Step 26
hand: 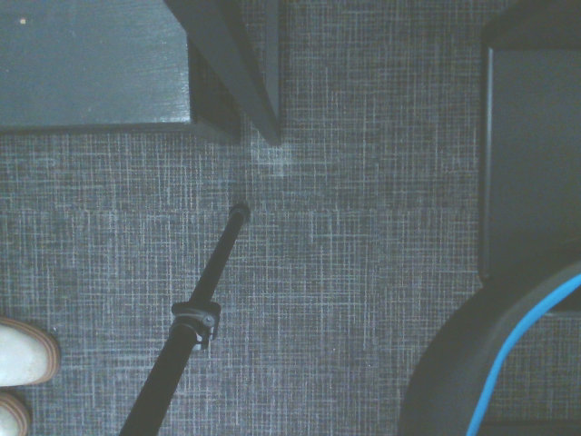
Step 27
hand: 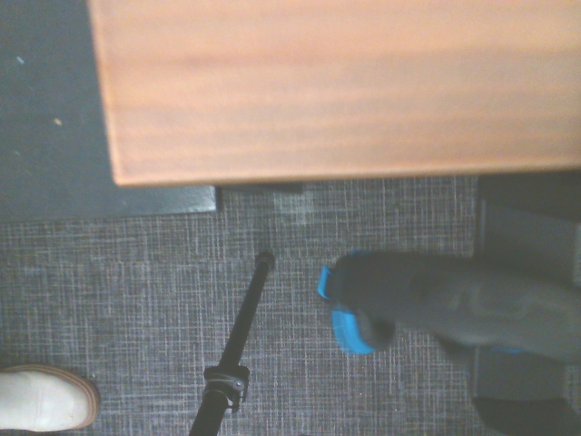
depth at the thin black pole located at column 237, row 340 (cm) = 63.0
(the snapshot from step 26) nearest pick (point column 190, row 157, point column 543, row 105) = point column 543, row 105
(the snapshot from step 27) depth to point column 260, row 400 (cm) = 86.4
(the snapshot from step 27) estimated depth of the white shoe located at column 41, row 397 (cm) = 87.9
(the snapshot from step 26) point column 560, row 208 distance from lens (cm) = 70.7
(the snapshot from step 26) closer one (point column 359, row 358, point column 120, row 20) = point column 120, row 20
